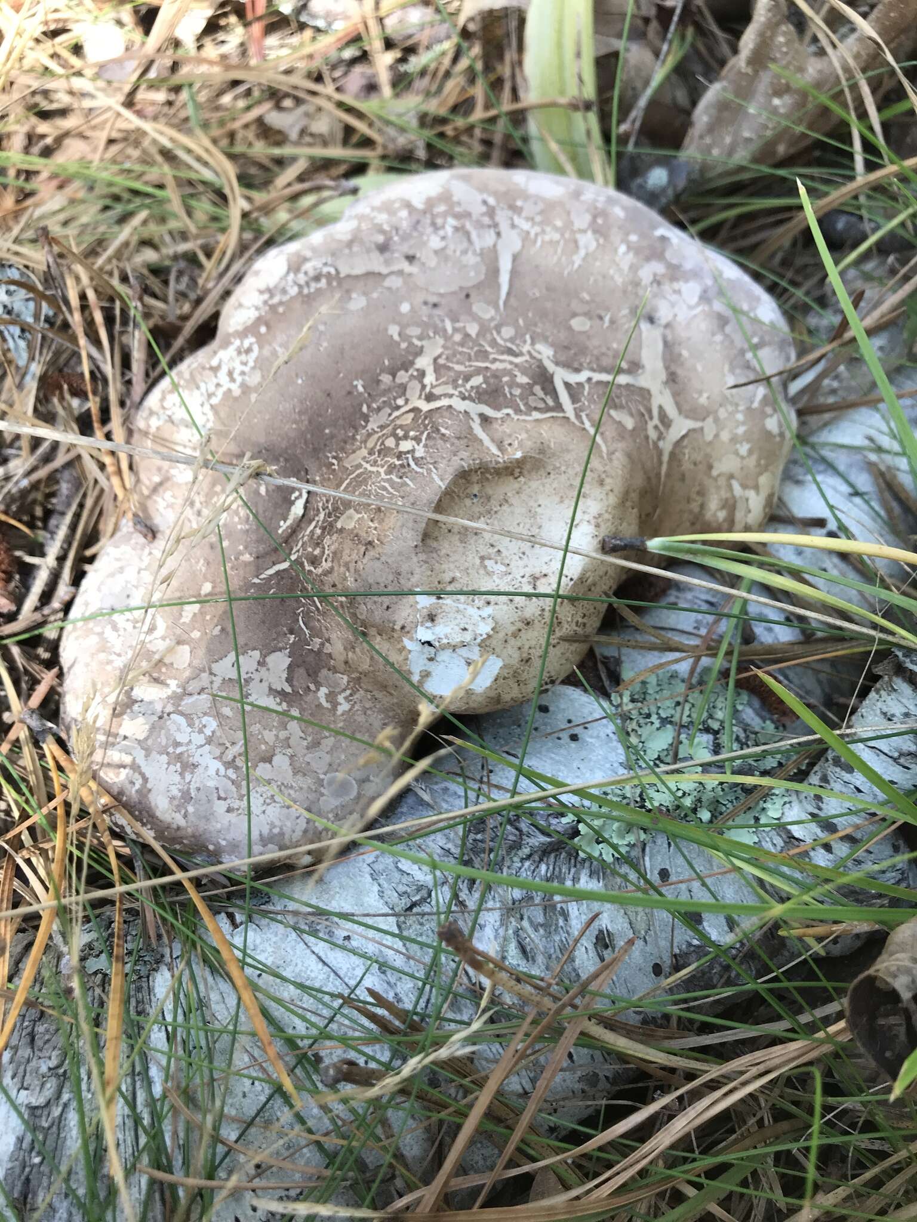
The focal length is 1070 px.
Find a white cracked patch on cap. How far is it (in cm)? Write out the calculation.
Location: (450, 645)
Opposite edges: (444, 599), (454, 690)
Size in pixels = √((454 − 444)² + (690 − 599)²) = 92 px
True size ≈ 1.6 cm
Distance from the camera = focal length × true size / size in pixels = 1070 × 1.6 / 92 = 18.6 cm
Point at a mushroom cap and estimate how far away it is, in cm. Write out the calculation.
Location: (424, 424)
Opposite edges: (102, 767), (689, 238)
Size in pixels = √((689 − 102)² + (767 − 238)²) = 790 px
True size ≈ 14.9 cm
Distance from the camera = focal length × true size / size in pixels = 1070 × 14.9 / 790 = 20.2 cm
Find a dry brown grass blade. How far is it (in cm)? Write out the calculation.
Location: (213, 929)
Opposite edges: (52, 738), (301, 1105)
Size in pixels = √((301 − 52)² + (1105 − 738)²) = 443 px
True size ≈ 7.1 cm
Distance from the camera = focal length × true size / size in pixels = 1070 × 7.1 / 443 = 17.1 cm
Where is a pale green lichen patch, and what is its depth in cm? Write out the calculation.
Location: (655, 752)
Opposite edges: (575, 823), (763, 713)
Size in pixels = √((763 − 575)² + (823 − 713)²) = 218 px
True size ≈ 4.1 cm
Distance from the camera = focal length × true size / size in pixels = 1070 × 4.1 / 218 = 20.1 cm
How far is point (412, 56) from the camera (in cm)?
27.9
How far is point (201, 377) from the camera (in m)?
0.21
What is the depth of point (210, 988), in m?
0.18
